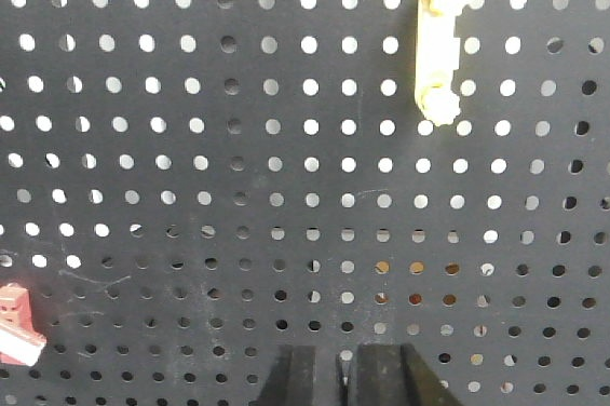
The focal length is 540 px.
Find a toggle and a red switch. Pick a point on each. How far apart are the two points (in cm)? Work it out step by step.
Toggle: at (436, 68), depth ≈ 19.9 cm
Red switch: at (16, 325), depth ≈ 25.5 cm
Gap across the image ≈ 21.5 cm
Depth gap = 25.5 − 19.9 = 5.6 cm
Distance = √(gap across the image² + depth gap²) = √(21.5² + 5.6²) = 22.2 cm
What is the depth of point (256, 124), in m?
0.231
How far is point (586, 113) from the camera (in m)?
0.224
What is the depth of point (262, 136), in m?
0.232
